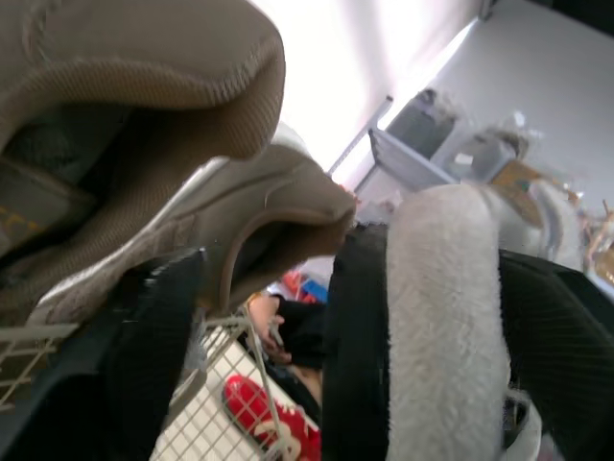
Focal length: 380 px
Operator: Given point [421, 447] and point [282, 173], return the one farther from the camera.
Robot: Point [282, 173], I'd say.
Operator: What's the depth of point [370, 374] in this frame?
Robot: Point [370, 374] sits about 0.079 m away.
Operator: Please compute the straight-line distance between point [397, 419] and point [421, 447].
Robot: Roughly 0.006 m in a straight line.
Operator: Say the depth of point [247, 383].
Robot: It's roughly 0.560 m from the lens.
